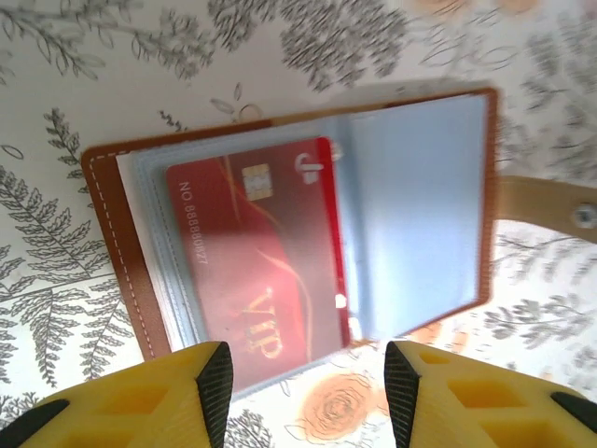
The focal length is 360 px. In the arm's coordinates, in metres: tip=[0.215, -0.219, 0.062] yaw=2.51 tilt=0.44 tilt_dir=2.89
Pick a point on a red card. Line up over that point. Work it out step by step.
Red card: pixel (256, 252)
Spot straight below the gripper: (263, 295)
Gap right in the picture ≈ -0.002 m
Gap up in the picture ≈ 0.016 m
Picture right, in the arm's axes = (cos(yaw), sin(yaw)) = (cos(2.51), sin(2.51)) = (-0.807, 0.590)
Picture up, in the arm's axes = (-sin(yaw), cos(yaw)) = (-0.590, -0.807)
Move = gap right × picture right + gap up × picture up = -0.002 × (-0.807, 0.590) + 0.016 × (-0.590, -0.807) = (-0.008, -0.014) m
Target = tip + move = (0.215, -0.219) + (-0.008, -0.014) = (0.207, -0.233) m
Length of the move = √((-0.008)² + (-0.014)²) = 0.016 m
Lined up already (within 0.02 m)? 0.016 < 0.02, so yes
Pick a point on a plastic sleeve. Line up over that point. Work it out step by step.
Plastic sleeve: pixel (421, 215)
Spot straight below the gripper: (263, 295)
Gap right in the picture ≈ 0.069 m
Gap up in the picture ≈ 0.019 m
Picture right, in the arm's axes = (cos(yaw), sin(yaw)) = (cos(2.51), sin(2.51)) = (-0.807, 0.590)
Picture up, in the arm's axes = (-sin(yaw), cos(yaw)) = (-0.590, -0.807)
Move = gap right × picture right + gap up × picture up = 0.069 × (-0.807, 0.590) + 0.019 × (-0.590, -0.807) = (-0.067, 0.025) m
Target = tip + move = (0.215, -0.219) + (-0.067, 0.025) = (0.148, -0.194) m
Length of the move = √((-0.067)² + 0.025²) = 0.072 m
Lined up already (within 0.02 m)? 0.072 ≥ 0.02, so no
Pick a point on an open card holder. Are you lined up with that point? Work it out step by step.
Open card holder: pixel (112, 243)
Spot straight below the gripper: (263, 295)
Gap right in the picture ≈ -0.044 m
Gap up in the picture ≈ 0.023 m
Picture right, in the arm's axes = (cos(yaw), sin(yaw)) = (cos(2.51), sin(2.51)) = (-0.807, 0.590)
Picture up, in the arm's axes = (-sin(yaw), cos(yaw)) = (-0.590, -0.807)
Move = gap right × picture right + gap up × picture up = -0.044 × (-0.807, 0.590) + 0.023 × (-0.590, -0.807) = (0.022, -0.045) m
Target = tip + move = (0.215, -0.219) + (0.022, -0.045) = (0.237, -0.264) m
Length of the move = √(0.022² + (-0.045)²) = 0.050 m
Lined up (within 0.02 m)? 0.050 ≥ 0.02, so no
